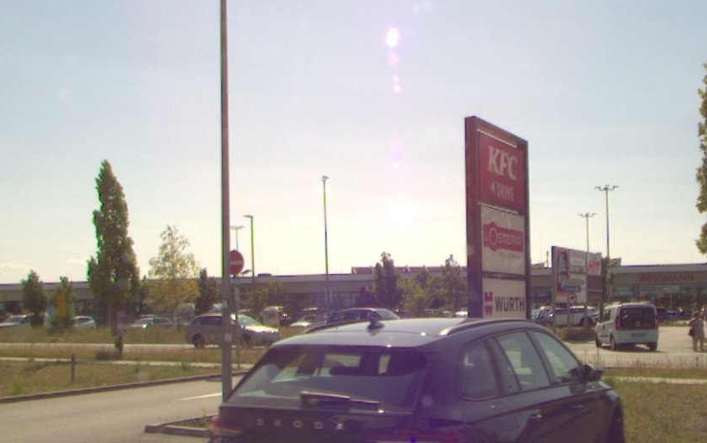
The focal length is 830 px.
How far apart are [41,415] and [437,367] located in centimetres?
981

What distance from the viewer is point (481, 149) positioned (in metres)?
13.9

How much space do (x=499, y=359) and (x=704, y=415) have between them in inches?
378

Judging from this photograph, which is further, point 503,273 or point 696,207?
point 696,207

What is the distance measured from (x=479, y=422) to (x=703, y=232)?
1646 centimetres

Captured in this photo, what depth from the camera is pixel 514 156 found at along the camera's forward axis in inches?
594

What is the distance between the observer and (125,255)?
30.1 meters

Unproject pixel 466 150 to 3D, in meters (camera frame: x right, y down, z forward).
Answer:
(1.88, -1.11, 13.77)

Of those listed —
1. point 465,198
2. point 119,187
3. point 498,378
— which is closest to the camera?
point 498,378

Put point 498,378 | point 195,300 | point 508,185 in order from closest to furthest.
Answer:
point 498,378, point 508,185, point 195,300

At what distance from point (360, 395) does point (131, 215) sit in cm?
2795

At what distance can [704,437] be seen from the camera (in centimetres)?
1196

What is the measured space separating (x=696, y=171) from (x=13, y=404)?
15.3m

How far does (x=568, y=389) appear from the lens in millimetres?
5807

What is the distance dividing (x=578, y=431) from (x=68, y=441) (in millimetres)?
6586

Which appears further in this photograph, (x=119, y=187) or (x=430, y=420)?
(x=119, y=187)

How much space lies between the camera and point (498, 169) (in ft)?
47.5

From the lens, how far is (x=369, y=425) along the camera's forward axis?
4065 mm

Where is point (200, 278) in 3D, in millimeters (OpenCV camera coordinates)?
(-10201, 3744, 56580)

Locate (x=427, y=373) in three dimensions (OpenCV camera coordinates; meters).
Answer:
(0.39, 0.77, 4.28)

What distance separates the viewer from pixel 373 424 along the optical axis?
4.02m

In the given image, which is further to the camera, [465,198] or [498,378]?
[465,198]

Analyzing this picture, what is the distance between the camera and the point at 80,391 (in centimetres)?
1576
